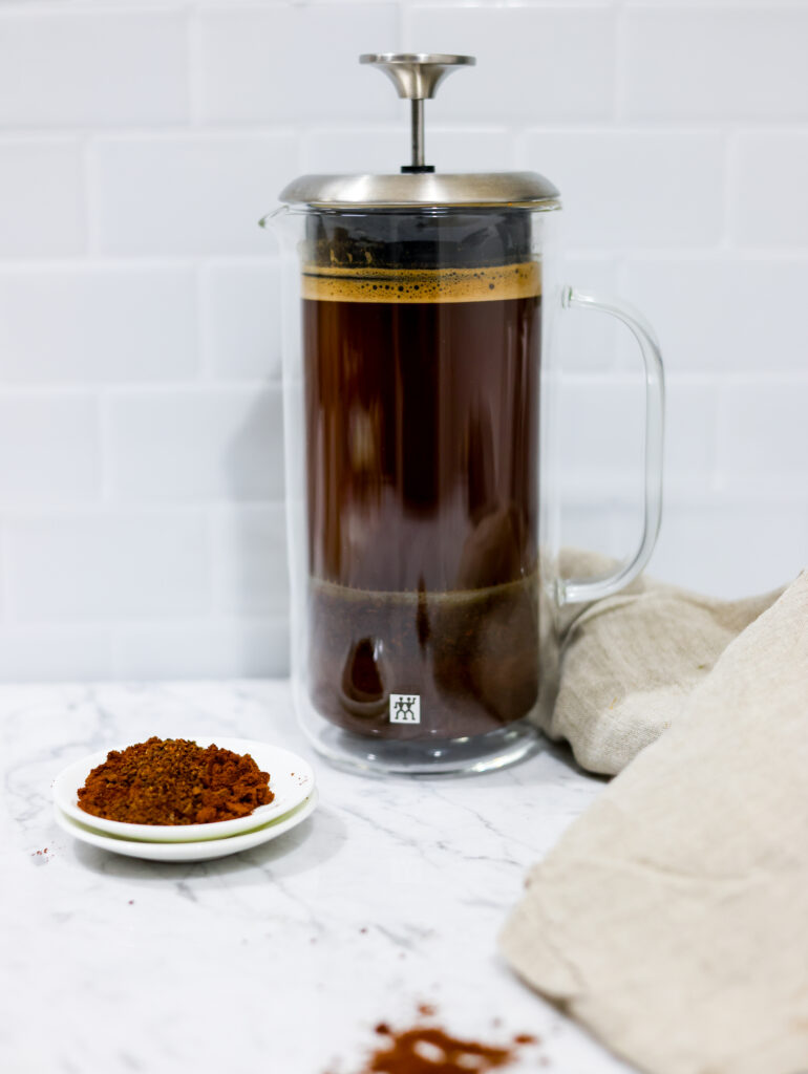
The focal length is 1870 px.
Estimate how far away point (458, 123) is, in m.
0.75
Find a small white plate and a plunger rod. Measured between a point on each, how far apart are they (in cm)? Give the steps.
Small white plate: pixel (189, 850), depth: about 60.8 cm
Plunger rod: pixel (417, 132), depth: about 66.4 cm
Gap across the image: about 25.6 cm
Depth gap = 66.4 - 60.8 = 5.6 cm
Straight-line distance = sqrt(gap across the image^2 + depth gap^2) = sqrt(25.6^2 + 5.6^2) = 26.2 cm
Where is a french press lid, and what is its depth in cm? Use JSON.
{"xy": [419, 173], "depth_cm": 64.7}
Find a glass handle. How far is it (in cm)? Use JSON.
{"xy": [650, 452], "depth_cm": 71.0}
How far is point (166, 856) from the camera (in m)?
0.61
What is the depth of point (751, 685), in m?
0.61
